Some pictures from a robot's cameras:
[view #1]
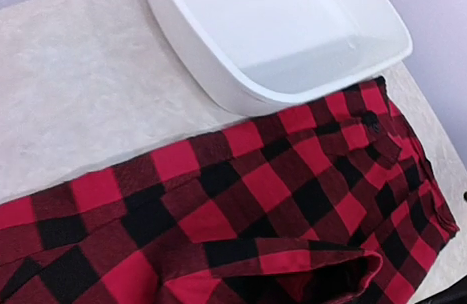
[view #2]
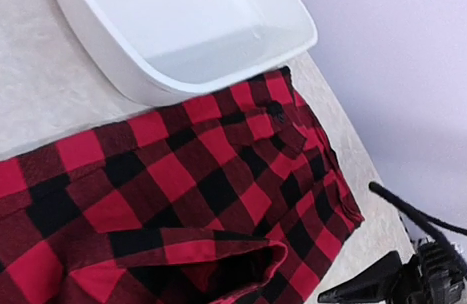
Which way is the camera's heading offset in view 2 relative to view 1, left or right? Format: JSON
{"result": "right"}
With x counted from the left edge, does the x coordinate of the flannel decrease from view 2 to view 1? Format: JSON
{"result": "no"}
